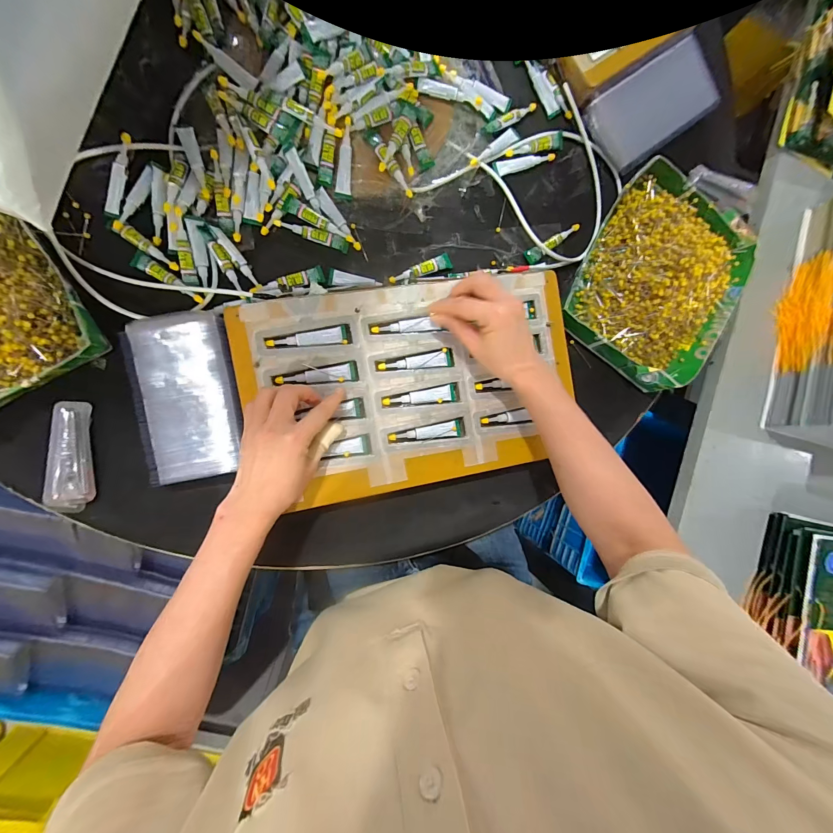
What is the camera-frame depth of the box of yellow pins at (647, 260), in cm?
45.1
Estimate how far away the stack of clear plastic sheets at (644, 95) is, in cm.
46.6
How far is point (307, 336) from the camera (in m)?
0.368
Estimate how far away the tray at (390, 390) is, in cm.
38.9
